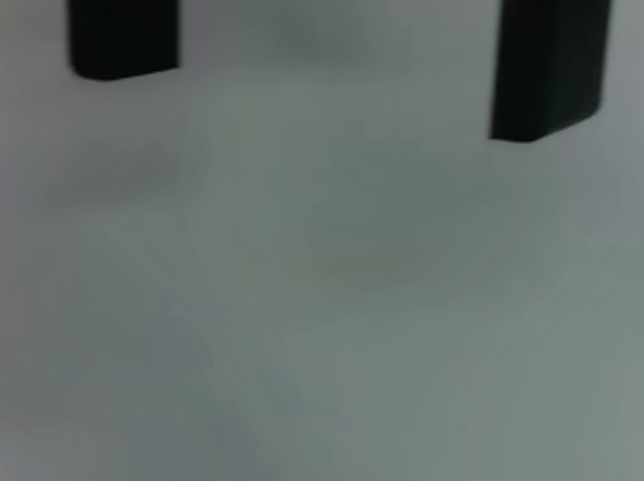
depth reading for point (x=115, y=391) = 0.237 meters
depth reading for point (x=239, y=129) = 0.258 meters
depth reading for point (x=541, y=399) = 0.230 meters
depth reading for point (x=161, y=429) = 0.233 meters
